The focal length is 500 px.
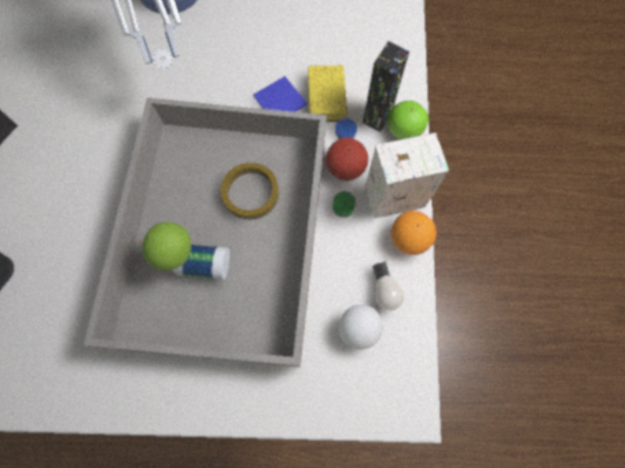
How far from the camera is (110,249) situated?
2.492ft

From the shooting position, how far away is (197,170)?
0.874 meters

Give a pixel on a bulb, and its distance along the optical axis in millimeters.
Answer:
(386, 288), 774 millimeters

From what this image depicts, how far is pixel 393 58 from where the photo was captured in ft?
2.399

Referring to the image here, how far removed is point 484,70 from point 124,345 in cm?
184.2

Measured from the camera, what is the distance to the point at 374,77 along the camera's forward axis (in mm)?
761

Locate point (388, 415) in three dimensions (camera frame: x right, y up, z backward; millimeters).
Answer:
(114, -270, -763)

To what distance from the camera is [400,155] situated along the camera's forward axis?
712 mm

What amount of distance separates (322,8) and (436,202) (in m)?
1.043

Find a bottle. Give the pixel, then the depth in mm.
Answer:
[205,262], 777 mm

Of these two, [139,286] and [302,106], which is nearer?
[139,286]

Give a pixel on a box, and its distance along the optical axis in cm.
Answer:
(404, 174), 70.3 cm

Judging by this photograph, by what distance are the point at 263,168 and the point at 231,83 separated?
200mm

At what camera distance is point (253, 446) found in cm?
162.6

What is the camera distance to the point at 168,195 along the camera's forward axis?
0.861 m

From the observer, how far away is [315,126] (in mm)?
848

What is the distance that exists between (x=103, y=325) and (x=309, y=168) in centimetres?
40.7

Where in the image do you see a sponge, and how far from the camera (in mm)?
[327,91], 886 mm

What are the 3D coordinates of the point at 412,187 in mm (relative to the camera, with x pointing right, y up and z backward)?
(150, 71, -739)
